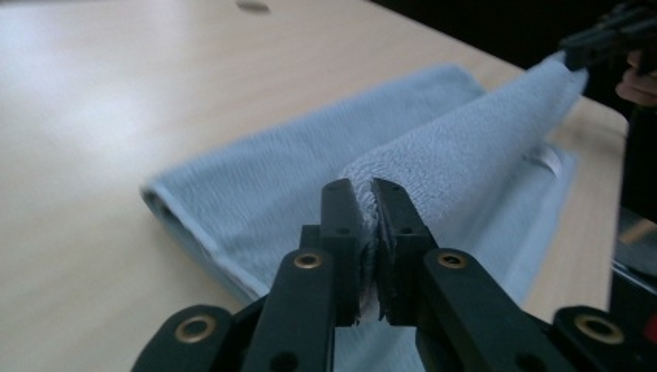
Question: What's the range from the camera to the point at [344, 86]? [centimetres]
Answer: 38.4 centimetres

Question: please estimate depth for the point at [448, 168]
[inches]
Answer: 6.9 inches

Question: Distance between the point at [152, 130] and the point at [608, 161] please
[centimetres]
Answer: 46.9 centimetres

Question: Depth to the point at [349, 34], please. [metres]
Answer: 0.499 metres

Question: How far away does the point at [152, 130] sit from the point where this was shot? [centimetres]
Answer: 26.3 centimetres

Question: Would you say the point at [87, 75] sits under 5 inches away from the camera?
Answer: No

